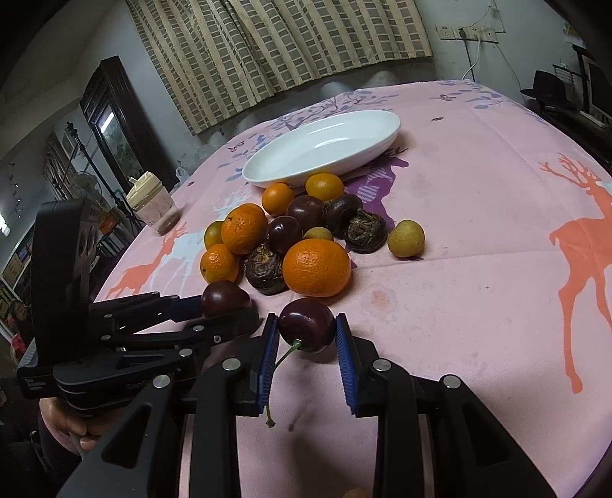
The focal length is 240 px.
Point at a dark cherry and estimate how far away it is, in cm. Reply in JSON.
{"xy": [306, 330], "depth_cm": 10.6}
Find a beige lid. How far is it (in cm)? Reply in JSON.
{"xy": [145, 187], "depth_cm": 35.4}
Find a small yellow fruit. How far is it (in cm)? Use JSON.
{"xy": [406, 238], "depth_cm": 14.9}
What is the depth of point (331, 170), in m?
0.239
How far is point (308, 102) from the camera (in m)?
1.031
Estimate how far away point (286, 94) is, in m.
1.017
